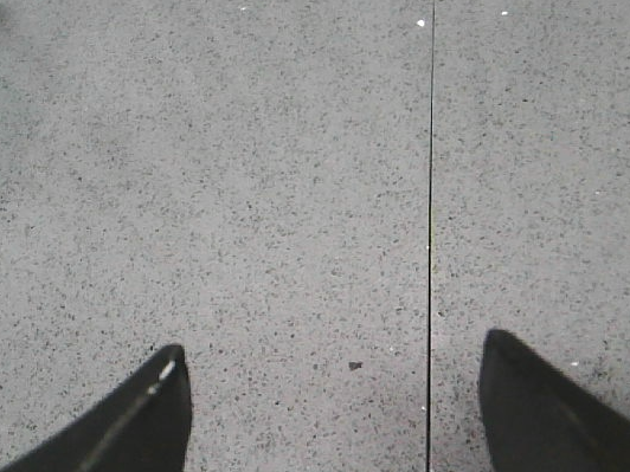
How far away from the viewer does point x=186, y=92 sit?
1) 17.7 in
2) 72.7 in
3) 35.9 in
1)
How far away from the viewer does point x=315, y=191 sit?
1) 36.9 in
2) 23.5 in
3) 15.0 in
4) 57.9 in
3)
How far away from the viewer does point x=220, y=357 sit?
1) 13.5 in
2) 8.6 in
1)
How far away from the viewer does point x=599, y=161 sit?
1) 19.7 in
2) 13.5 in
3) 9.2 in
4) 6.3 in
2)
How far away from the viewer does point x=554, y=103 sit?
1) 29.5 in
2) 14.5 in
2)
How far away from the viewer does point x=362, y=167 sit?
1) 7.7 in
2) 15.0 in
2)
